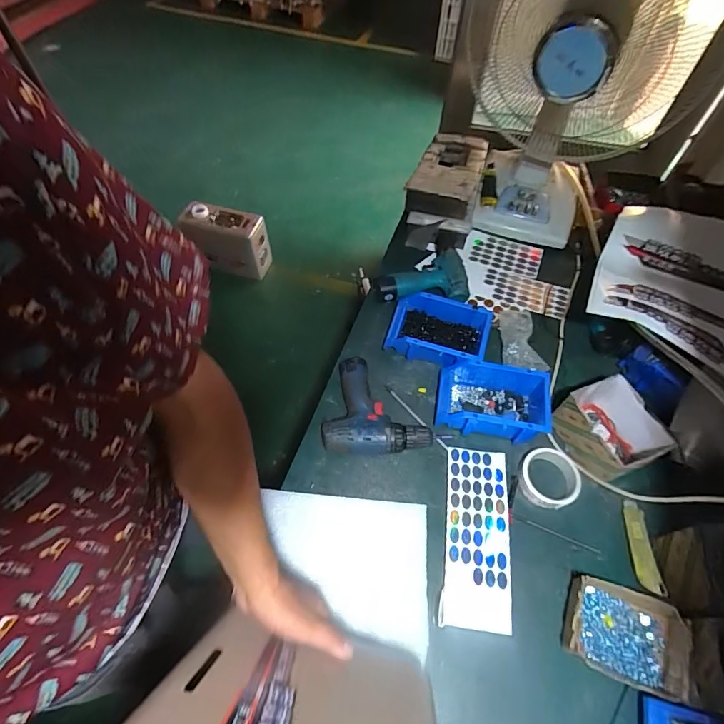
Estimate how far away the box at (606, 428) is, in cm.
70.3
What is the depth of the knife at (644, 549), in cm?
64.2
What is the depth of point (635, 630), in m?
0.542
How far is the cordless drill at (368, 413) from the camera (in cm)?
75.2
